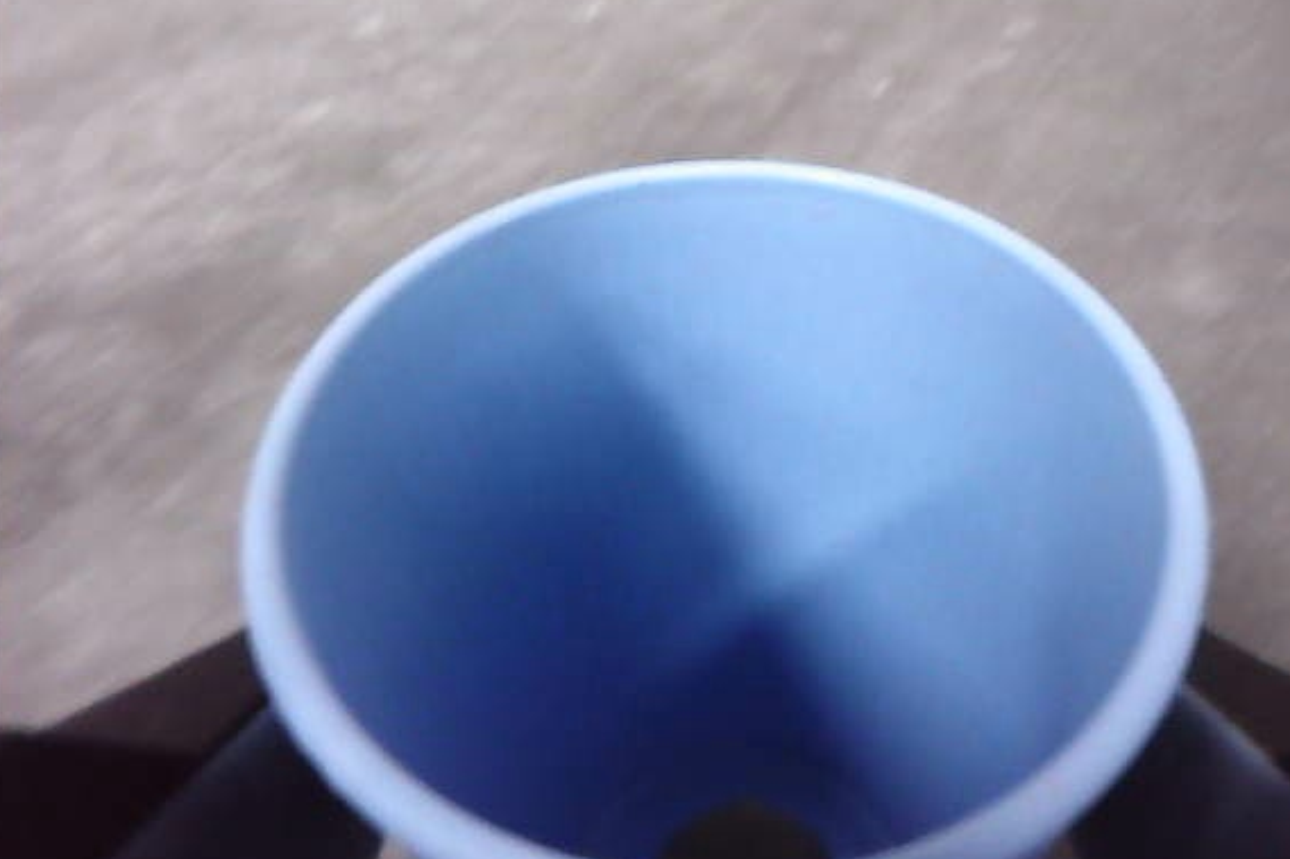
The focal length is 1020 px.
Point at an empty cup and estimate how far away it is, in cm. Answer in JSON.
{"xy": [731, 483], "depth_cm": 12.7}
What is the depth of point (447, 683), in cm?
10.3
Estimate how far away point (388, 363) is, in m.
0.092
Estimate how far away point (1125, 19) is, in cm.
37.6
